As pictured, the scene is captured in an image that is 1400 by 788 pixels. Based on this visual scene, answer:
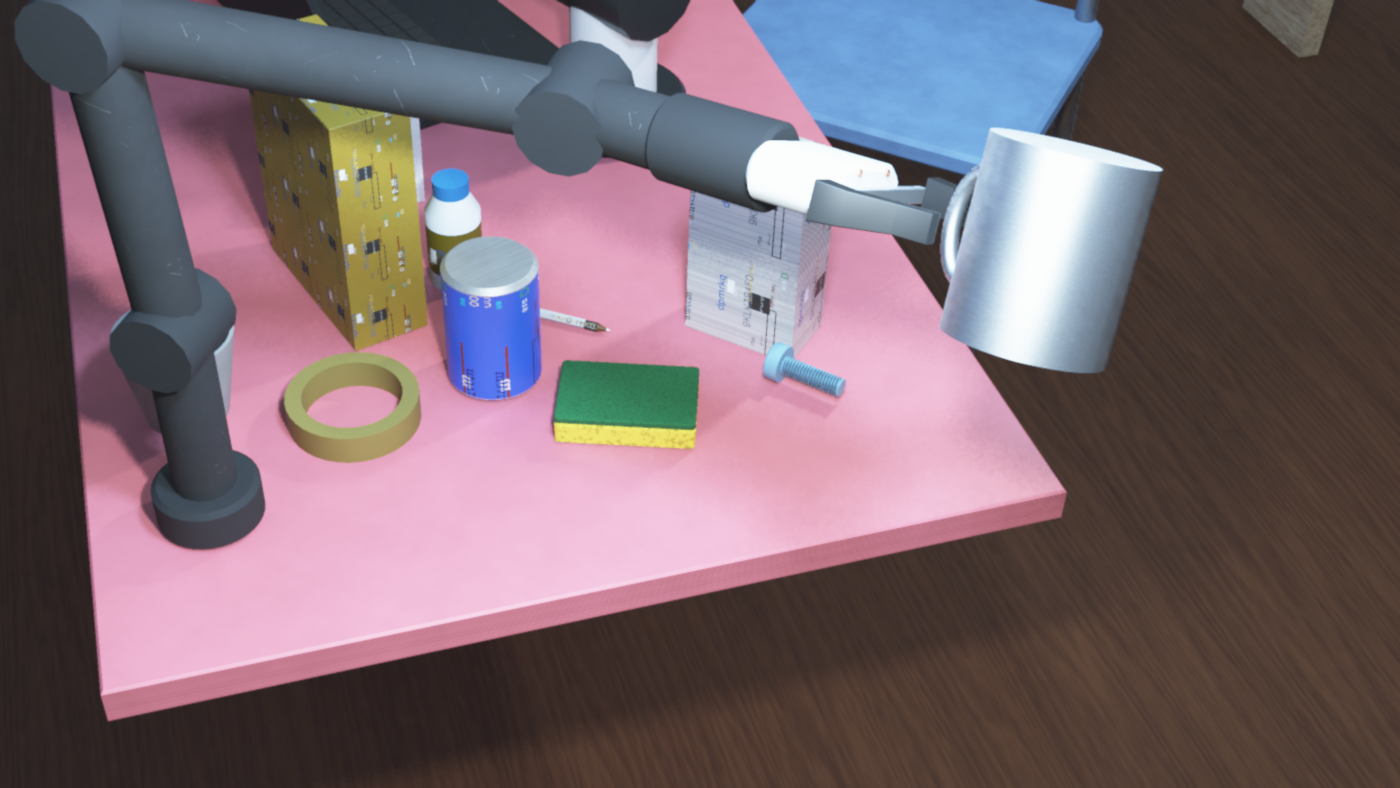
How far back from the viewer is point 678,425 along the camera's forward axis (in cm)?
132.2

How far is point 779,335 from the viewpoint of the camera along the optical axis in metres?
1.407

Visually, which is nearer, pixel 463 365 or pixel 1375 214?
pixel 463 365

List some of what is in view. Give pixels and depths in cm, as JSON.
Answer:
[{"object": "mug", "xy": [1044, 249], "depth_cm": 87.5}, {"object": "bolt", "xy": [799, 371], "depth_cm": 138.5}]

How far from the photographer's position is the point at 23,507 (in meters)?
2.236

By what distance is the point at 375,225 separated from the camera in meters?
1.353

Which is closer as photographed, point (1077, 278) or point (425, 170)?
point (1077, 278)

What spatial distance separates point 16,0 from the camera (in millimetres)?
3221

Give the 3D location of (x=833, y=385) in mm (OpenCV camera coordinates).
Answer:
(104, -7, 1373)

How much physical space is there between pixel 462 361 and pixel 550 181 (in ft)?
1.018

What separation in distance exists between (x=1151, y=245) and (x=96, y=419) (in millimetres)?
1848

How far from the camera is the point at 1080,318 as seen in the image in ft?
2.903

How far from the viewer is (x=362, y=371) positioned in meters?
1.373

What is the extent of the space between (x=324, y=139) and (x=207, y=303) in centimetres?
19.8

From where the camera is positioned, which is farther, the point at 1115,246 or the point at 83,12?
the point at 83,12

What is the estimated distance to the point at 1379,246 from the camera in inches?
109.16

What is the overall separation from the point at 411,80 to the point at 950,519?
523 millimetres

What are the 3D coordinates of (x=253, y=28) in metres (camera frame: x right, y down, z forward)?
(-0.257, -0.210, 1.013)
